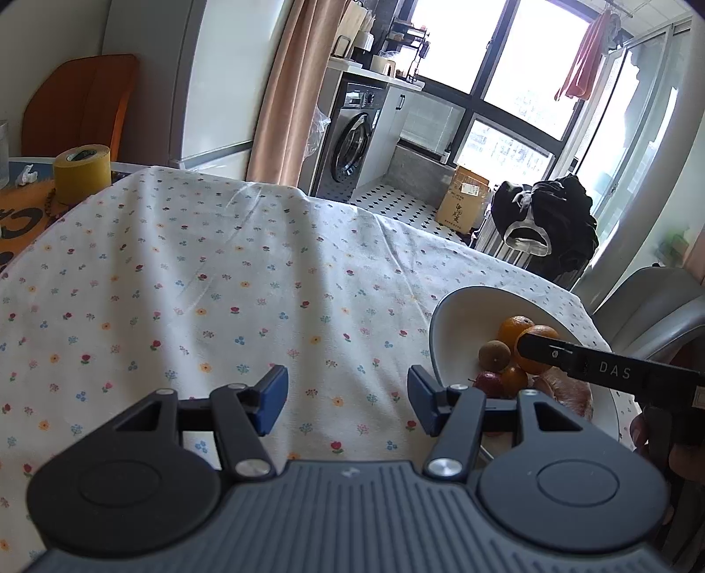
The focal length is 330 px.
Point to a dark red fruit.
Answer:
(488,382)

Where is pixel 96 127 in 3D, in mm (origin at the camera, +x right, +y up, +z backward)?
(-681, 449, -598)

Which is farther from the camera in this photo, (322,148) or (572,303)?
(322,148)

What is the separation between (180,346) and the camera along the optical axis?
0.19 meters

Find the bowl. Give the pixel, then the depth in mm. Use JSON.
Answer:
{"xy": [458, 318], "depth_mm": 262}

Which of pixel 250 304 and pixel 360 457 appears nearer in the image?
pixel 360 457

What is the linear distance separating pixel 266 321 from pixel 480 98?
2.66 meters

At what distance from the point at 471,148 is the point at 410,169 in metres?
0.56

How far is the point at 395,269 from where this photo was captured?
33.7 centimetres

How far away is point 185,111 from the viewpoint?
0.66 meters

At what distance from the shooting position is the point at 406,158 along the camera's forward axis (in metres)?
2.52

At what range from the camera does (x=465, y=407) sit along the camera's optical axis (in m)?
0.09

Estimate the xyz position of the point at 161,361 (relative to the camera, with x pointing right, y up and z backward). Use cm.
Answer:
(-11.2, -4.0, -17.0)

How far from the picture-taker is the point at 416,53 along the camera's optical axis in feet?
6.61

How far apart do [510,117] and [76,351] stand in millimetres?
2780

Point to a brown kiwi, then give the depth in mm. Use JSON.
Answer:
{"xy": [495, 354], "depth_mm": 243}

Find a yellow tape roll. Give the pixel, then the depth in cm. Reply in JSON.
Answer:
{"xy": [83, 173], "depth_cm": 25.9}

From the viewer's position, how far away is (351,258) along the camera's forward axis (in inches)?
13.04

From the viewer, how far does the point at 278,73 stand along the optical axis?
85.6 cm

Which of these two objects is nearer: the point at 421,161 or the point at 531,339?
the point at 531,339

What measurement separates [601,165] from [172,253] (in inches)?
75.53

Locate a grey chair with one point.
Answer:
[652, 313]
